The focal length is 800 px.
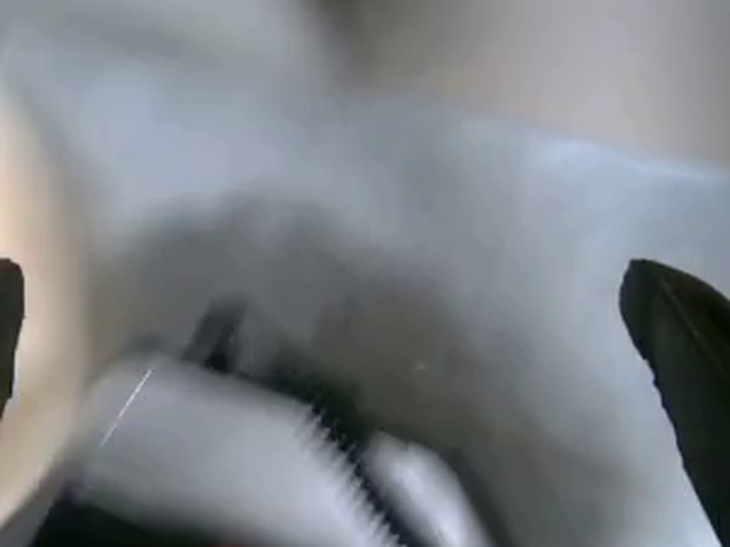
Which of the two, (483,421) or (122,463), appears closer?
(122,463)

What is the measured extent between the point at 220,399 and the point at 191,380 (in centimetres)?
2.5

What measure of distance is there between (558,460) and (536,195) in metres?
0.235

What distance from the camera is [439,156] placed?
75.7 centimetres

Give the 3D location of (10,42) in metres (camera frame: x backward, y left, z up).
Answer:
(-0.825, 0.378, 0.248)

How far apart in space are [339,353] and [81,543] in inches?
11.86

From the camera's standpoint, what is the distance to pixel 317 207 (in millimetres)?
770

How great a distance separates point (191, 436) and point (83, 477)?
0.292ft

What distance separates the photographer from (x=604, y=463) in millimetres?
716

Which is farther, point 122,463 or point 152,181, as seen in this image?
point 152,181

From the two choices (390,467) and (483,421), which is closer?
(390,467)

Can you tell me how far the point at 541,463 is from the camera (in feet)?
2.377

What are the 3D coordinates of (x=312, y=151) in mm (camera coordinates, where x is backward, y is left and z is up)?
(-772, 52, 116)

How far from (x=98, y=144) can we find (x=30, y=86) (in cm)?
10.4

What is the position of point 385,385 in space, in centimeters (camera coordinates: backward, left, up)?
(-75.0, -1.7, -10.4)

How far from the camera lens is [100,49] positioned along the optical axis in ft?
2.651

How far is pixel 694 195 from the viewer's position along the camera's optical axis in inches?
28.50

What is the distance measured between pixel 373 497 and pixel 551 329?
0.297 m

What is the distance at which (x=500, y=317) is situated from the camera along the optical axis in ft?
2.427

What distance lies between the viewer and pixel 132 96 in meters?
0.799

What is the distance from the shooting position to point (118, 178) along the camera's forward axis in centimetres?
79.9
